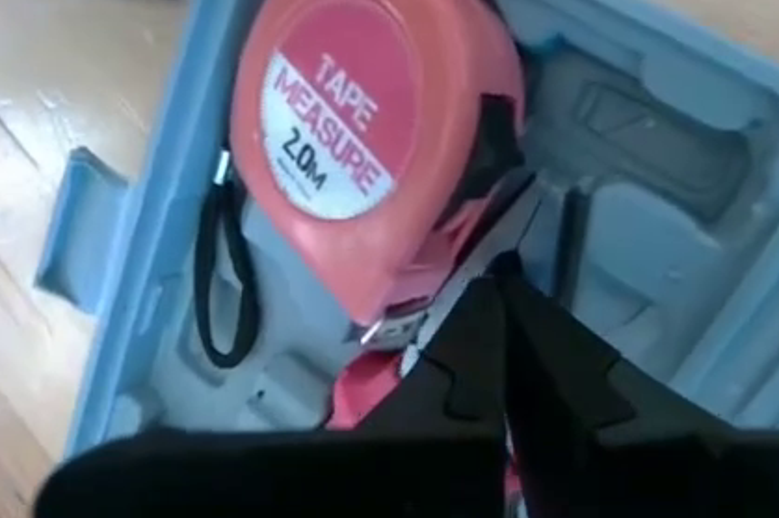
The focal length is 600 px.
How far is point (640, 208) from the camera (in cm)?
10.6
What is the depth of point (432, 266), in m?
0.109
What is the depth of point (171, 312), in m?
0.169
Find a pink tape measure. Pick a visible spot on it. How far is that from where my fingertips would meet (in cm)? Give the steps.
Where the fingertips would meet: at (505, 317), depth ~ 10.9 cm
Pink tape measure: at (378, 110), depth ~ 10.3 cm
Forward = object depth - fingertip depth = 10.3 - 10.9 = -0.6 cm
Right of the fingertips ~ -2.2 cm
Down from the fingertips ~ -3.6 cm
Total distance = sqrt(forward**2 + right**2 + down**2) = sqrt((-0.6)**2 + (-2.2)**2 + (-3.6)**2) = 4.3 cm
